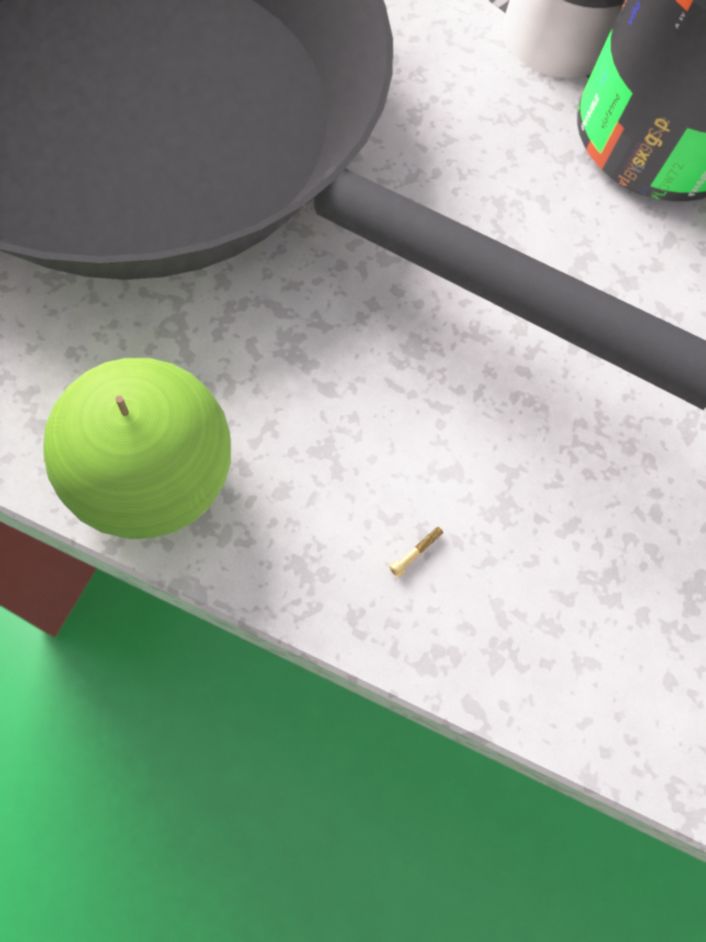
Along the camera's viewing axis, the spot at x=23, y=501 is 29.9 cm out.
Along the camera's viewing axis, the bolt @ x=415, y=552 is 30.1 cm out.
Along the camera's viewing axis, the spot at x=569, y=326 is 28.1 cm out.
Along the camera's viewing axis, the spot at x=683, y=404 is 34.2 cm out.
